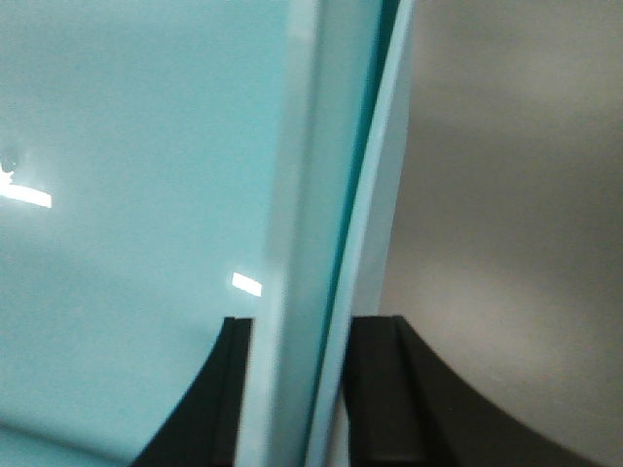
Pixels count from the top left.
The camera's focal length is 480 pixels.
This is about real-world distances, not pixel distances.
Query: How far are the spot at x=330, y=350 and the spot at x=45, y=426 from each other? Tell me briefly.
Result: Around 17.1 centimetres.
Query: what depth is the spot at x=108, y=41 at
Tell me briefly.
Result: About 18.5 centimetres from the camera.
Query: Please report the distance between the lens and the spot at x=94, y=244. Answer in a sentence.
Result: The spot at x=94, y=244 sits about 19.2 centimetres away.
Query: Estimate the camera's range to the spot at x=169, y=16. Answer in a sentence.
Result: I'd estimate 18.1 centimetres.
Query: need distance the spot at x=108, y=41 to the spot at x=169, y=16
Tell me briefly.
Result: Around 2.6 centimetres, point to point.
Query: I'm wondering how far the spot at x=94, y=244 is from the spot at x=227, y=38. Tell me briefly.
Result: approx 9.5 centimetres
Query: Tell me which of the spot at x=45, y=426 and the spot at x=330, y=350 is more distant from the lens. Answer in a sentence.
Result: The spot at x=45, y=426 is the farther one.
